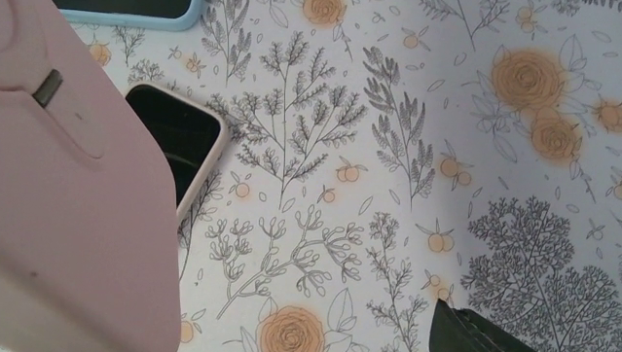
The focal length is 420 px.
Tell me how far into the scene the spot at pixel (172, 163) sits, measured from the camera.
25.9 cm
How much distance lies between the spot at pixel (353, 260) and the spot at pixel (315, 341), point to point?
5.3 cm
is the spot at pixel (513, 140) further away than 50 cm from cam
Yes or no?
no
